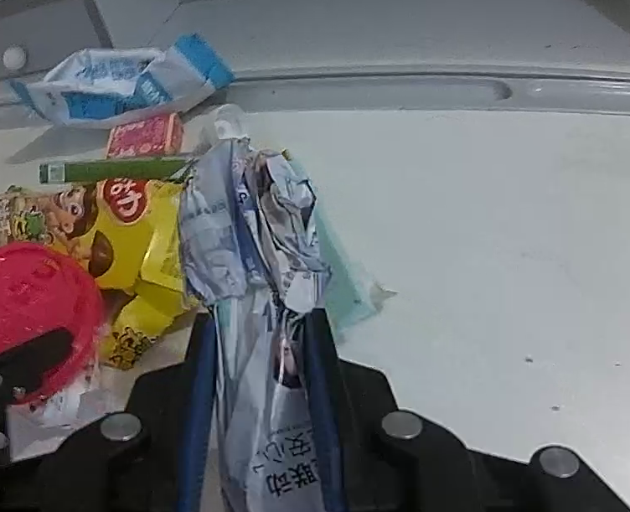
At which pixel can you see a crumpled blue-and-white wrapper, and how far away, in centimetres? (267,328), 12.3 centimetres
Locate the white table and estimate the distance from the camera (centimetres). (552,244), 24.2 centimetres
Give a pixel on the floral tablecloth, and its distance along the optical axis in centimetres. Not in frame
